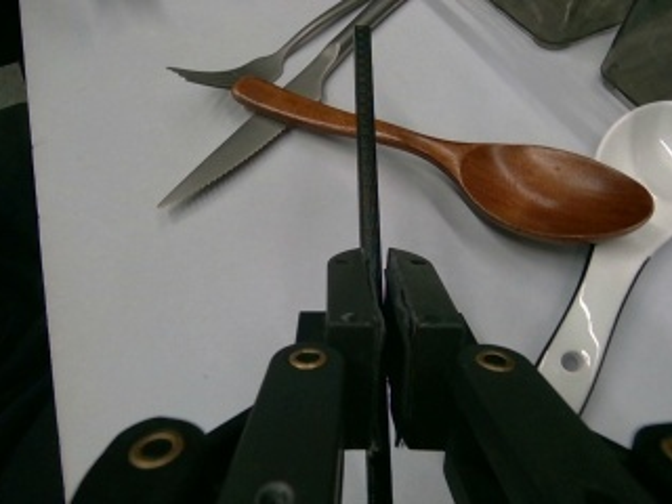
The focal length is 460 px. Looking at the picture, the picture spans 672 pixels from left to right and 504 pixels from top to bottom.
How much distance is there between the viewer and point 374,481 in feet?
0.267

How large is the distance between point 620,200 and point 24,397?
28.9 cm

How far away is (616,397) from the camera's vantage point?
0.143 metres

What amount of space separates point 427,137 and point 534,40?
0.105 metres

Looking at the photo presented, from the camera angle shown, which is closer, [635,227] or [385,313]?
[385,313]

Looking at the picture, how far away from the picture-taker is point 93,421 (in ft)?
0.503

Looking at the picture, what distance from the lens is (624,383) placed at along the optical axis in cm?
14.5

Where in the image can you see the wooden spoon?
(515, 179)

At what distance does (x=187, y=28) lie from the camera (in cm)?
27.8

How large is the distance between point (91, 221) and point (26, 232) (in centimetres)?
12.7

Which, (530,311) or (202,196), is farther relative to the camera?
(202,196)

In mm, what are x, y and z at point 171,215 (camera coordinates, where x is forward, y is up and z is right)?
(200, 16, -72)

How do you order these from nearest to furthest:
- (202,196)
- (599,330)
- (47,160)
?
(599,330), (202,196), (47,160)

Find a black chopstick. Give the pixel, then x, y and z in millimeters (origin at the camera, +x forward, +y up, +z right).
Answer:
[366, 135], at (124, 32, 8)

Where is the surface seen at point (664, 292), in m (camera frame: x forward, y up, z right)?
(0.161, -0.014, 0.115)

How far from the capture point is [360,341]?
73mm

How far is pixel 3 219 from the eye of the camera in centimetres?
29.2

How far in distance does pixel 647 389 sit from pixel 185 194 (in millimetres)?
184

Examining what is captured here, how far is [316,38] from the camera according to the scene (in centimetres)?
25.8
